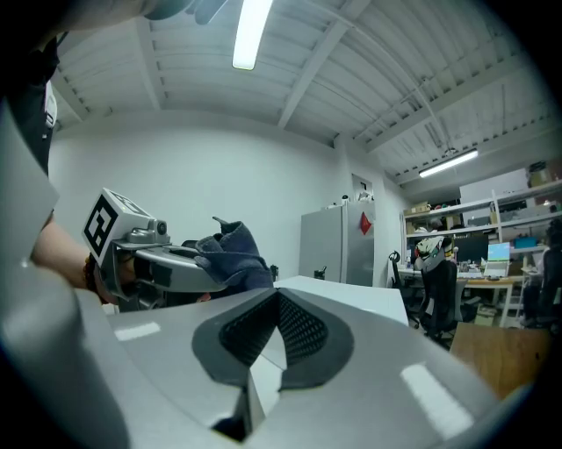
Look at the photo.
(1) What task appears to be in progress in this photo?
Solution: A dark blue piece of fabric appears to be being handled with a gripper, perhaps to fold or arrange it.
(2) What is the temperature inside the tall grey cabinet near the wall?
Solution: The photo does not show the temperature inside the cabinet, so it cannot be determined.
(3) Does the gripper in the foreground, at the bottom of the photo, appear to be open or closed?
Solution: Closed, or nearly so
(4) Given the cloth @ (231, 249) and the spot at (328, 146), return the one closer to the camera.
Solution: cloth @ (231, 249)
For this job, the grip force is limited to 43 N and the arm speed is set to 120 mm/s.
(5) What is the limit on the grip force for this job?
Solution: 43 N
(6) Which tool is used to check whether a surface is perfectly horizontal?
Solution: A spirit level
